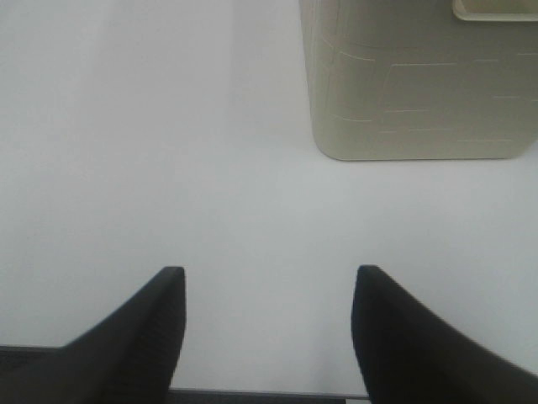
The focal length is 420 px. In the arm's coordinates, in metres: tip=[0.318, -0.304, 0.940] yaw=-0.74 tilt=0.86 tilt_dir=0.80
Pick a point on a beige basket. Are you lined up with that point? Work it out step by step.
Beige basket: pixel (420, 84)
Where the gripper would land, going straight down: (253, 368)
Offset right in the image ≈ 0.121 m
Offset up in the image ≈ 0.185 m
Image right, in the arm's axes = (cos(yaw), sin(yaw)) = (cos(-0.74), sin(-0.74)) = (0.738, -0.674)
Image up, in the arm's axes = (-sin(yaw), cos(yaw)) = (0.674, 0.738)
Move = offset right × image right + offset up × image up = 0.121 × (0.738, -0.674) + 0.185 × (0.674, 0.738) = (0.214, 0.055) m
Goal = tip + move = (0.318, -0.304) + (0.214, 0.055) = (0.532, -0.249) m
Distance to move = √(0.214² + 0.055²) = 0.221 m
Lined up (within 0.02 m)? 0.221 ≥ 0.02, so no
